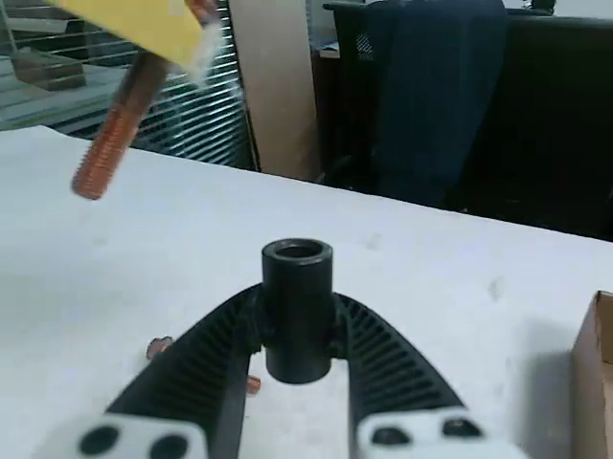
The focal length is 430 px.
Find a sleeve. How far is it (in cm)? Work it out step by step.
Position in the image: (297, 286)
Edges: (298, 238), (298, 383)
Size in the image = 383 - 238 = 145 px
True size ~ 4.2 cm
Distance from the camera = focal length * true size / size in the image = 430 * 4.2 / 145 = 12.5 cm
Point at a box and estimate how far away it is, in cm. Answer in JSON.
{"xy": [599, 382], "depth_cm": 20.6}
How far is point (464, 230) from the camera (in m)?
0.398
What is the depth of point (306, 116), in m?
1.338
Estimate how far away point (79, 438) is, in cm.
7.2
